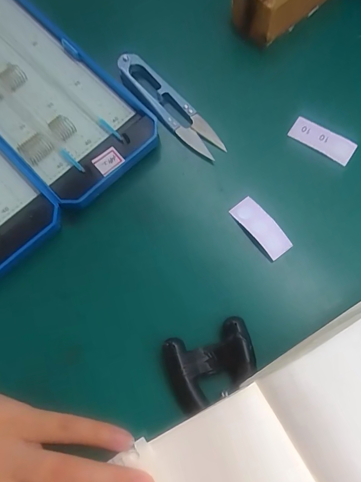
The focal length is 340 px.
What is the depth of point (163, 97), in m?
0.237
